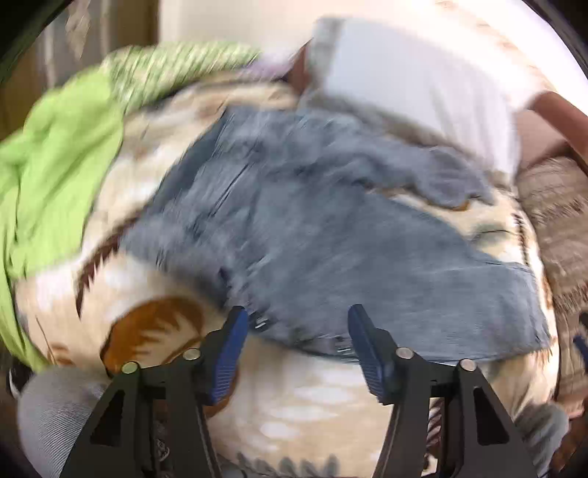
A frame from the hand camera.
What's the depth of the light grey pillow @ (422,85) in this frame, in metres?
Answer:
0.369 meters
The point at (302,396) is it farther from camera than the point at (326,229)?
Answer:
No
I need the actual distance from the point at (336,302) to the light grey pillow @ (422,85), not the on-screen one. In metres, please.
Answer:
0.520 meters
I need to know: is the point at (160,225) over 0.45 meters from the camera?
Answer:
No
I'm wondering how far the point at (292,317) is from the point at (452,104). In metres, please.
Answer:
0.578 meters
Please report the distance between the lens and the point at (292,317). In metres, please.
Answer:
0.183 meters
Compare the depth of the point at (336,302) and the point at (452,104). Which is farther?
Answer:
The point at (452,104)
What's the depth of the point at (173,196) in this frame, in metres?
Answer:
0.256 meters
